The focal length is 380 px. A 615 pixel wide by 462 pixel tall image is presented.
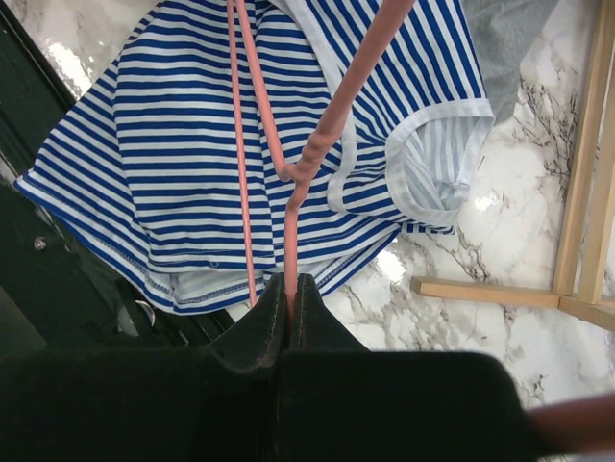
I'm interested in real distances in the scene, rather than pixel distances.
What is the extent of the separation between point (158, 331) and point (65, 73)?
0.724ft

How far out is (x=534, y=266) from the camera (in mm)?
341

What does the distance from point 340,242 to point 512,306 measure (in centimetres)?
18.6

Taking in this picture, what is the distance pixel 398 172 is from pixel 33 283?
0.30 meters

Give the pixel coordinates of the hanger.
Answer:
(316, 146)

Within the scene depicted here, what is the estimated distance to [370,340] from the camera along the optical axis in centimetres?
33.4

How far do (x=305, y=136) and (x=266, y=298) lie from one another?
0.18 metres

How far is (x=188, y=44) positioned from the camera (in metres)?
0.27

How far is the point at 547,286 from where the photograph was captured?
0.34 m

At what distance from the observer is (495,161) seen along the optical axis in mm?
332

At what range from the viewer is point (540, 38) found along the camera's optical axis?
0.33 m

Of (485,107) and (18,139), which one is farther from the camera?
(18,139)

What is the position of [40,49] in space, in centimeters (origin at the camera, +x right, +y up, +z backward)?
(-21.3, 14.5, -29.5)

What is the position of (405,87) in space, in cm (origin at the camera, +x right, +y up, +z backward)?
(7.3, 11.2, -28.8)

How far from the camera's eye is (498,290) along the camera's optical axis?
12.48 inches

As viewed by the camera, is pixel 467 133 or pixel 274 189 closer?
pixel 274 189

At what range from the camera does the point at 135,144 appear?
0.880 feet
